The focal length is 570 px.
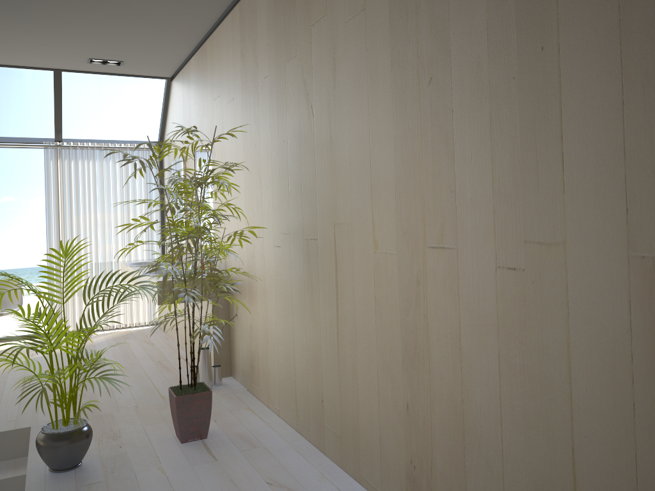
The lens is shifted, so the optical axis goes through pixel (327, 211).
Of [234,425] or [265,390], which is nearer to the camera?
[234,425]

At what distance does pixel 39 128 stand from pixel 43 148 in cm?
1053

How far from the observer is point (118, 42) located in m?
4.85

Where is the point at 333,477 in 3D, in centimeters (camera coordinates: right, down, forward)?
(3, 123, 261)

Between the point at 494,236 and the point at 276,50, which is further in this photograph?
the point at 276,50

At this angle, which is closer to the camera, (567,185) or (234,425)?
(567,185)

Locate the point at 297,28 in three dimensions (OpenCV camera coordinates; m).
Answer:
(-0.16, -0.98, 3.04)

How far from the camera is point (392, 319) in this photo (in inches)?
89.3

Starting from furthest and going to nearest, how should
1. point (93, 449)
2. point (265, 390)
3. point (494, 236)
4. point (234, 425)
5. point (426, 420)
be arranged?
point (265, 390)
point (234, 425)
point (93, 449)
point (426, 420)
point (494, 236)

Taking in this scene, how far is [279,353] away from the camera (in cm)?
342

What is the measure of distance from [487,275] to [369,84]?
39.8 inches

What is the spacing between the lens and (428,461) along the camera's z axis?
6.80 ft

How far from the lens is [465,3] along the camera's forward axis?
183 cm

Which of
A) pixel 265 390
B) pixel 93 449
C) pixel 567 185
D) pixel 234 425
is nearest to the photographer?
pixel 567 185

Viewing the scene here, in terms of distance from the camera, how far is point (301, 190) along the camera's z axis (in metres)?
3.05

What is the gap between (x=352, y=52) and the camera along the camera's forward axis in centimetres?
251

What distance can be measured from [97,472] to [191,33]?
3.35m

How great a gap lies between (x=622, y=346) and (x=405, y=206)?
966mm

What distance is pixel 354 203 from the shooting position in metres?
2.53

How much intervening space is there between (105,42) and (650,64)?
4.56 m

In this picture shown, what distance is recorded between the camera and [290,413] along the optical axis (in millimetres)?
3274

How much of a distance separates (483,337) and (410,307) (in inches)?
16.0

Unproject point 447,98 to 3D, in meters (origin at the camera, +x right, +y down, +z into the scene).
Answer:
(0.41, -0.38, 1.92)
